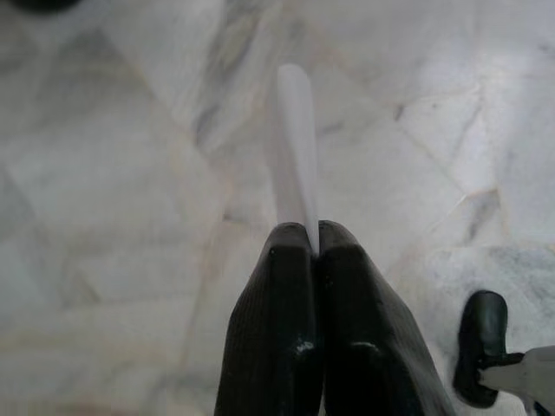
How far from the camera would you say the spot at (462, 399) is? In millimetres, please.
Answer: 571 millimetres
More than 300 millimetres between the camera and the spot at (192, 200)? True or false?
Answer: True
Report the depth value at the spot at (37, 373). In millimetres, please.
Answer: 839 millimetres
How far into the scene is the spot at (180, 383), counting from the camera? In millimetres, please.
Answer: 683 millimetres
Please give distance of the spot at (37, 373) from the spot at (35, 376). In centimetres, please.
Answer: 1.0 centimetres
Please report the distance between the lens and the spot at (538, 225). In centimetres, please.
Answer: 61.0 centimetres
